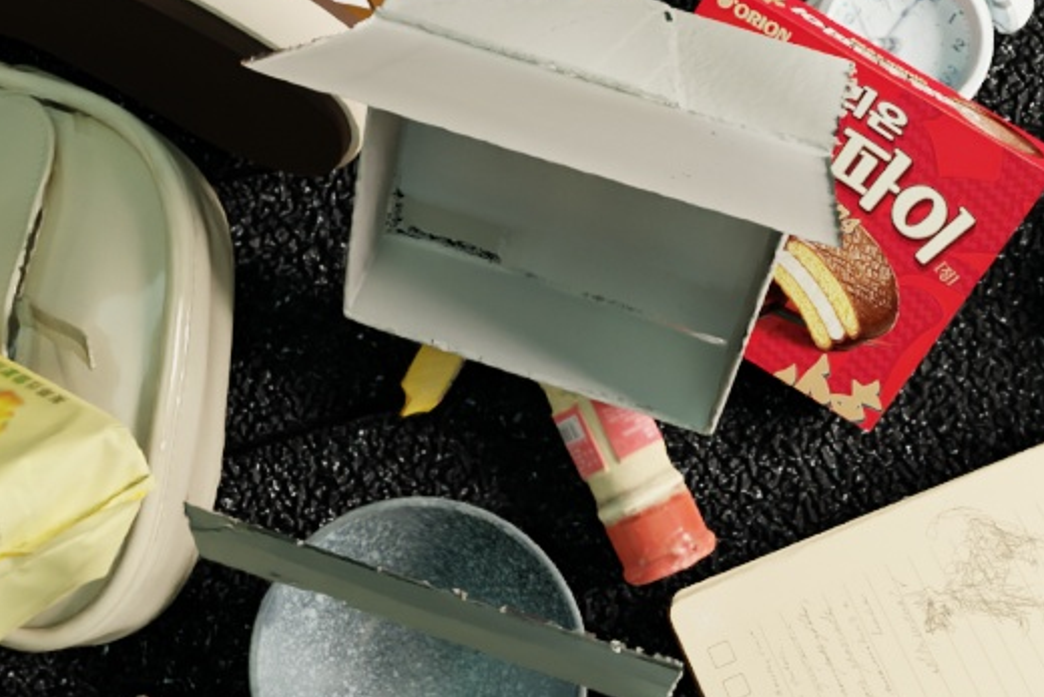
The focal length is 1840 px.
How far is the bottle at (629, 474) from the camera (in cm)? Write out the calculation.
Endpoints: (557, 388), (649, 585)
Physical span ≈ 9.2 cm
Span in pixels = sqrt((649 - 557)^2 + (585 - 388)^2) = 217 px
Depth = focal length * physical span / span in pixels = 1840 * 9.2 / 217 = 78.0 cm
